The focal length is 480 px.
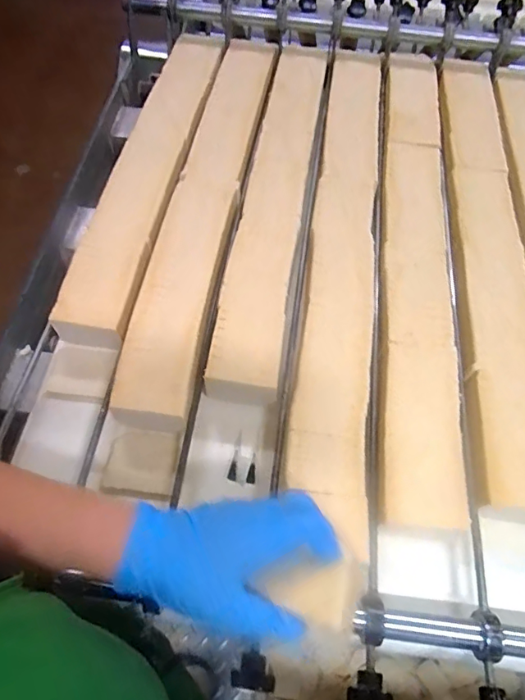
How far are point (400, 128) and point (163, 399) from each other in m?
0.538

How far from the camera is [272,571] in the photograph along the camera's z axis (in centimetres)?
33.4

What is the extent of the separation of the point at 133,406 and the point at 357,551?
0.833 feet

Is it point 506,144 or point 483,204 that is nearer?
point 483,204

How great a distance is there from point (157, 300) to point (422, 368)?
30.4 cm

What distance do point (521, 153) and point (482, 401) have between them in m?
0.429

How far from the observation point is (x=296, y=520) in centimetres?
34.6

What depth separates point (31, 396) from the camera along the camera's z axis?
21.28 inches

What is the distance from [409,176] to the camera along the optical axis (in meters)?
0.666

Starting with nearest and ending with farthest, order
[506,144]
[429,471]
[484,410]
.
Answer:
[429,471]
[484,410]
[506,144]

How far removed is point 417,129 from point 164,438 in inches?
22.39

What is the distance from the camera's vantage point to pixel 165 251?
1.925ft

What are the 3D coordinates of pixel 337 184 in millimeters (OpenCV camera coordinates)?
(102, -226, 660)

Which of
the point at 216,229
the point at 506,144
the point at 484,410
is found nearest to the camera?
the point at 484,410

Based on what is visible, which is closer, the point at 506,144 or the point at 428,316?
the point at 428,316

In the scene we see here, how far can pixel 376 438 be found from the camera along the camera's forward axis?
47.8 cm

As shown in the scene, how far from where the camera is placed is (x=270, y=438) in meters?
0.527

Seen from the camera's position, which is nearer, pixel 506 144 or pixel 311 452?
pixel 311 452

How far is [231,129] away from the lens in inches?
28.16

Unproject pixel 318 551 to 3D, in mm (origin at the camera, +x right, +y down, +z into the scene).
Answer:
(40, 142, 342)

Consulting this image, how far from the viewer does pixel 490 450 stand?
0.485 m

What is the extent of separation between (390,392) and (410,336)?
77 millimetres

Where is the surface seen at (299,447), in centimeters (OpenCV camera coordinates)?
(3.6, 9.6, 47.3)
